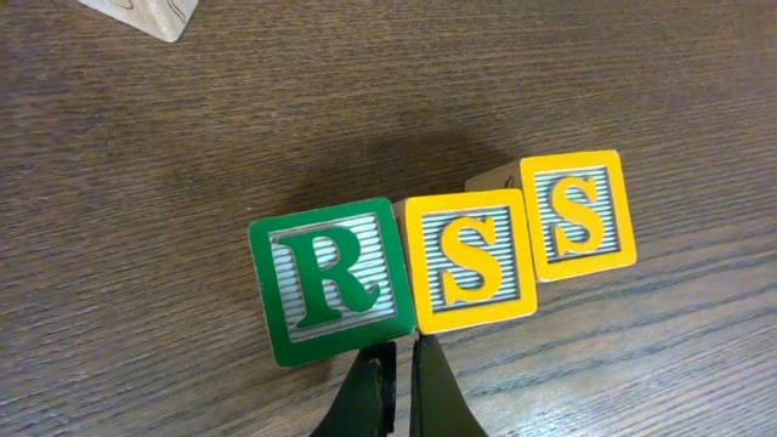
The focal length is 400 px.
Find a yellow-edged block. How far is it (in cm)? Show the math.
Pixel: (465, 232)
Edges: (457, 195), (479, 323)
Apparent size = sqrt((479 - 457)**2 + (323 - 195)**2) = 130 px
Physical size ~ 2.9 cm
Depth = focal length * physical size / apparent size = 400 * 2.9 / 130 = 8.9 cm
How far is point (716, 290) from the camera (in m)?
0.147
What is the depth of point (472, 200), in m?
0.091
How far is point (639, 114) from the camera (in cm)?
14.6
